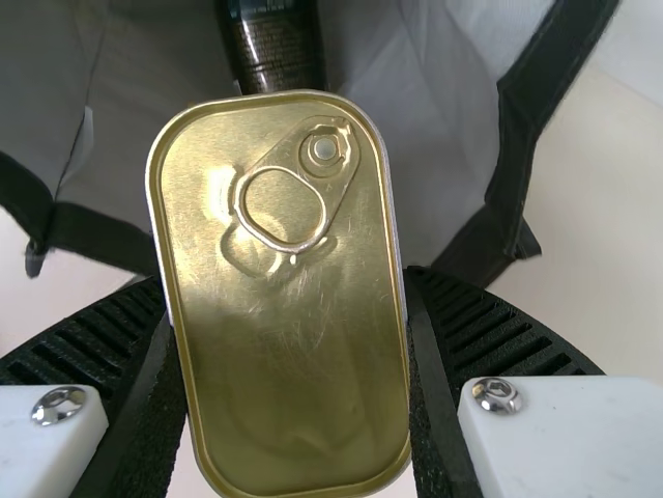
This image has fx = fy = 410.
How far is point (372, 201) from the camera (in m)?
0.09
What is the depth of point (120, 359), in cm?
7.9
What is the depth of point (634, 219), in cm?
28.7
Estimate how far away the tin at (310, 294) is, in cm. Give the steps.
Real size ≈ 5.2 cm
Opposite edges: (170, 313), (401, 283)
Size in the image = √((401 - 170)² + (313 - 283)²) = 233 px
Depth = focal length · real size / size in the image = 410 · 5.2 / 233 = 9.2 cm
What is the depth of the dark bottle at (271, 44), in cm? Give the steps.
Real size ≈ 6.3 cm
Opposite edges: (224, 48), (322, 41)
Size in the image = √((322 - 224)² + (48 - 41)²) = 98 px
Depth = focal length · real size / size in the image = 410 · 6.3 / 98 = 26.4 cm
